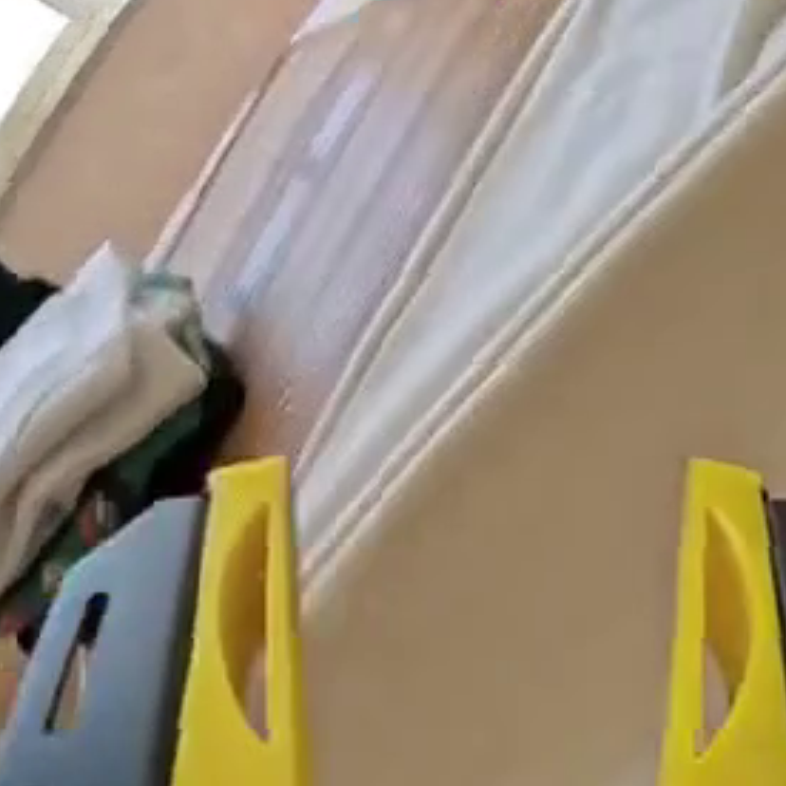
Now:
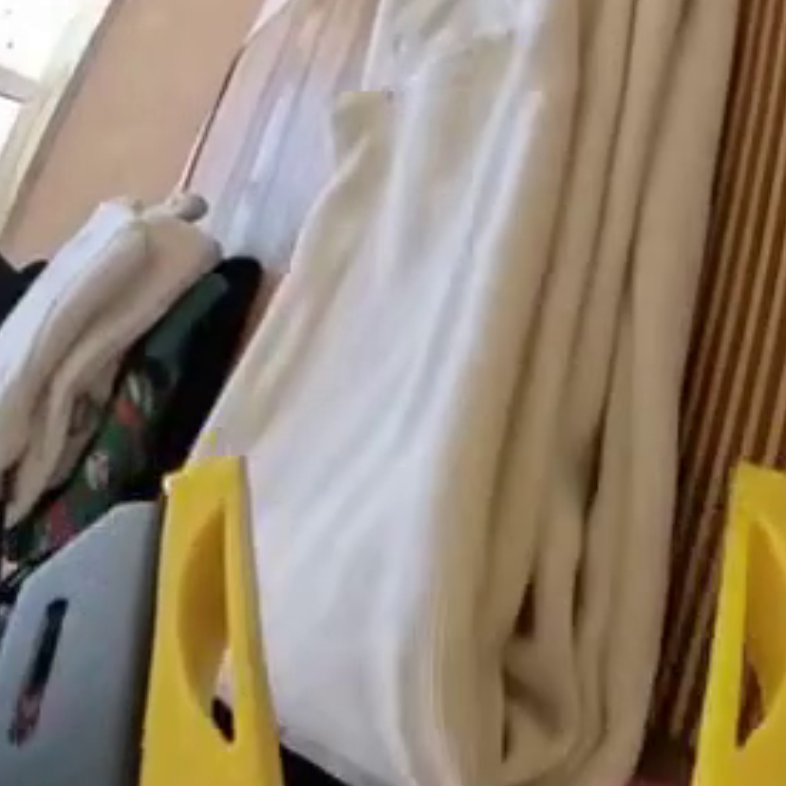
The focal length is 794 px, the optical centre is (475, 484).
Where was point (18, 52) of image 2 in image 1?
out of view
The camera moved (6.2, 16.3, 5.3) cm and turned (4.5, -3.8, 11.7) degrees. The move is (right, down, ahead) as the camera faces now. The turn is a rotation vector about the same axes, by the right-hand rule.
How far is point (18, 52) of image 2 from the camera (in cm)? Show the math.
Match in image 1: out of view, so can't triangulate
Depth by eye ≈ 156.1 cm
